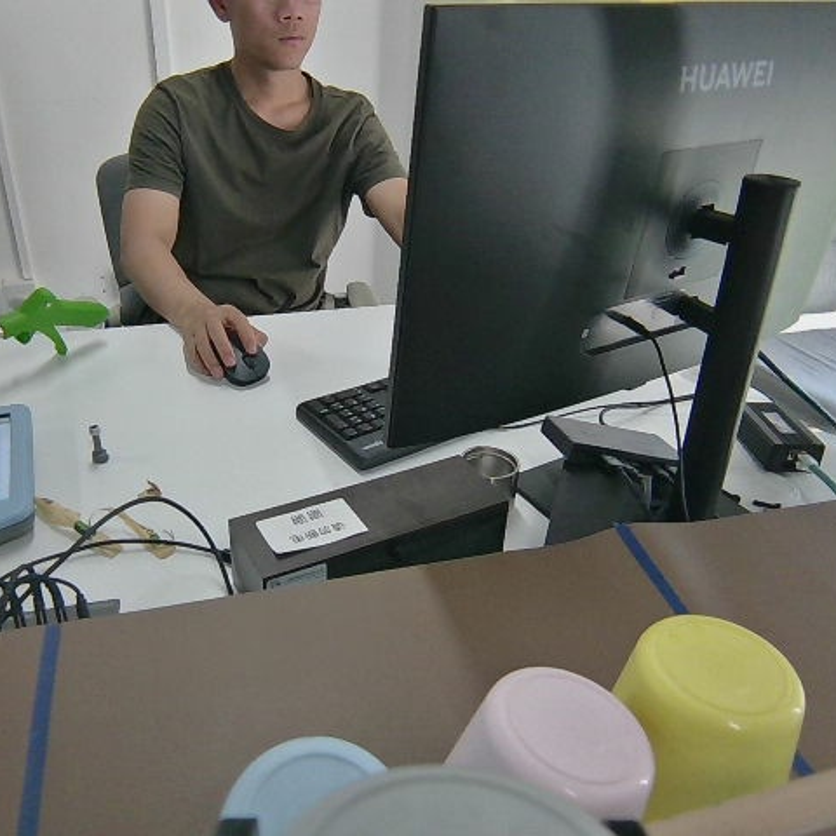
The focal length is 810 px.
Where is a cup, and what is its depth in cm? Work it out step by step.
Position in the image: (714, 697)
Endpoints: (642, 724), (800, 683)
Apparent size = √((800 − 642)² + (724 − 683)²) = 163 px
Actual size ≈ 5.7 cm
Depth = focal length × actual size / apparent size = 810 × 5.7 / 163 = 28.3 cm
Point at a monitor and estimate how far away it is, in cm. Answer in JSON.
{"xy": [579, 126], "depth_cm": 54.9}
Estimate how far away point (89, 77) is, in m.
2.073
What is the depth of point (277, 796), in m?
0.236
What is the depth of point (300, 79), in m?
1.408
